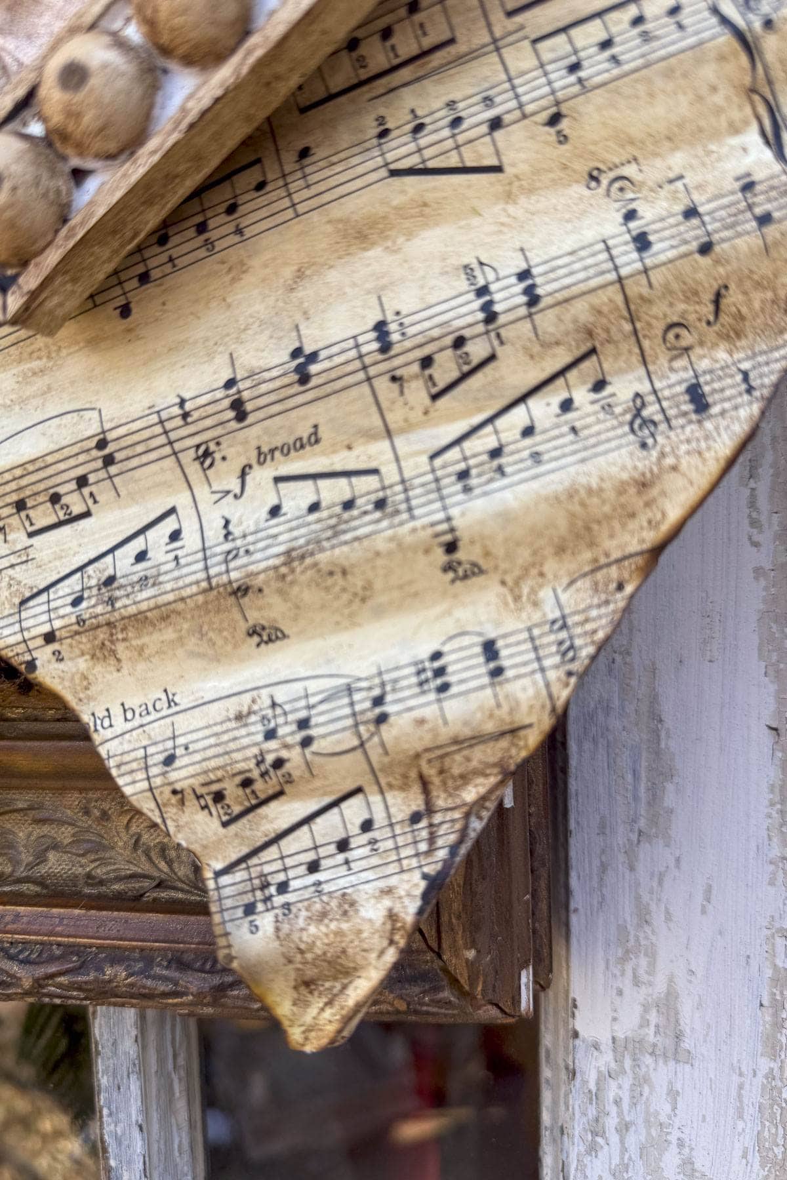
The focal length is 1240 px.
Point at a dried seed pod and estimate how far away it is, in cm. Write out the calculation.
Pixel: (97, 96)
Endpoints: (78, 157), (115, 35)
Apparent size = sqrt((115 - 78)^2 + (157 - 35)^2) = 127 px
Physical size ≈ 1.8 cm
Depth = focal length * physical size / apparent size = 1240 * 1.8 / 127 = 17.6 cm
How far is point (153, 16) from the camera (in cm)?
17.3
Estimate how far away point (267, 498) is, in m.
0.188
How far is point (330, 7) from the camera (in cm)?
17.1
